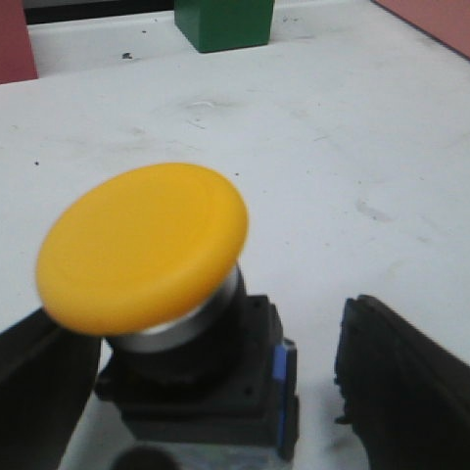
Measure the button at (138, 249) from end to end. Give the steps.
Real size ≈ 4.1 cm
Edges: (37, 283), (246, 214)
Size in the image = √((246 - 37)² + (283 - 214)²) = 220 px
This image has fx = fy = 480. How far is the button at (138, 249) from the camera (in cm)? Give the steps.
Depth = focal length × real size / size in the image = 480 × 4.1 / 220 = 8.9 cm
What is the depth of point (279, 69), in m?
0.294
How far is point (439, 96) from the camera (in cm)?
28.2
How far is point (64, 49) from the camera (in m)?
0.289
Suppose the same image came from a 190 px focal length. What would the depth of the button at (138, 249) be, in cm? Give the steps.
Depth = focal length × real size / size in the image = 190 × 4.1 / 220 = 3.5 cm
